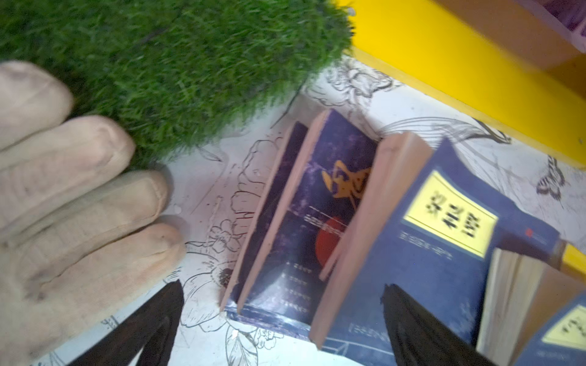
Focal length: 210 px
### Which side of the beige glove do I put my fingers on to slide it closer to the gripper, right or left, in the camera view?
left

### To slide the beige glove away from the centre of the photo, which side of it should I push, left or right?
right

